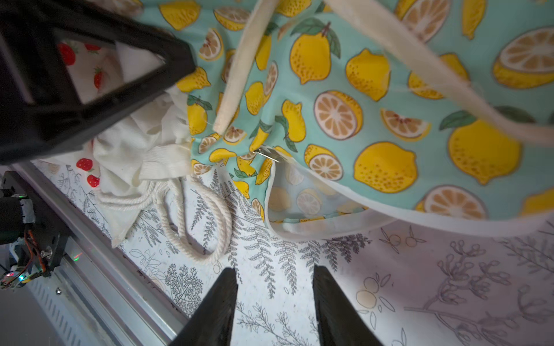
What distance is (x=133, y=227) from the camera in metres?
0.220

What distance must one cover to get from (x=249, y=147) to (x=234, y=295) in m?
0.076

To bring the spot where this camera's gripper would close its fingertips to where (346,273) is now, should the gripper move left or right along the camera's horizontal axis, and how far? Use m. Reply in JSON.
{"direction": "right", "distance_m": 0.051}

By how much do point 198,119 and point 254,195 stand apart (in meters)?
0.061

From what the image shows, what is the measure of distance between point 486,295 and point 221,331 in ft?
0.483

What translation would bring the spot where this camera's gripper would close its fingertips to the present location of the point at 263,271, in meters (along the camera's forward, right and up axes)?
(0.065, -0.010, -0.027)

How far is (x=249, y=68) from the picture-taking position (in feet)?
0.361

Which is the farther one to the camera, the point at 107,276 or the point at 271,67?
the point at 107,276

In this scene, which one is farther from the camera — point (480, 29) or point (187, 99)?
point (187, 99)

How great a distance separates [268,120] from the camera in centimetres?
10.5

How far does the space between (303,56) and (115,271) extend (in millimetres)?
289

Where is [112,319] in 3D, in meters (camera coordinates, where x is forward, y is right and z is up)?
(0.222, -0.185, -0.159)

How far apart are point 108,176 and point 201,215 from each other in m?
0.122

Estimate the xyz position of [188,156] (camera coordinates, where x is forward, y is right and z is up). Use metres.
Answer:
(0.167, -0.074, 0.012)

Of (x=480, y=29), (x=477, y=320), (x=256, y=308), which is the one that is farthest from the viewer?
(x=256, y=308)

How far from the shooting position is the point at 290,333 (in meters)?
0.149

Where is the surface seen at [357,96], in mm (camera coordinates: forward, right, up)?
(86, 37, 31)

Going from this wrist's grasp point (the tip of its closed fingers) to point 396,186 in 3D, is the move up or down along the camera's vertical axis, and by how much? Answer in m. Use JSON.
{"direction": "up", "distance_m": 0.045}

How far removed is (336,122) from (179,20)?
97 mm

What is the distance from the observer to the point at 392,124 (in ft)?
0.271

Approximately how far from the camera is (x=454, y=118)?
3.04 inches

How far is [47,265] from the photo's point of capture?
0.262 metres

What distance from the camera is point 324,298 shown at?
3.00 inches

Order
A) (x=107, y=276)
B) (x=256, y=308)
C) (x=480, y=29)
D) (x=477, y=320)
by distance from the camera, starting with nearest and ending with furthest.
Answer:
(x=480, y=29), (x=477, y=320), (x=256, y=308), (x=107, y=276)

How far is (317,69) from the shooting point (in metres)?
0.091

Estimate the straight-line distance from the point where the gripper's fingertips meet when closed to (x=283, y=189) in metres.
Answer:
0.067

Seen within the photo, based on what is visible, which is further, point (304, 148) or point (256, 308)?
point (256, 308)
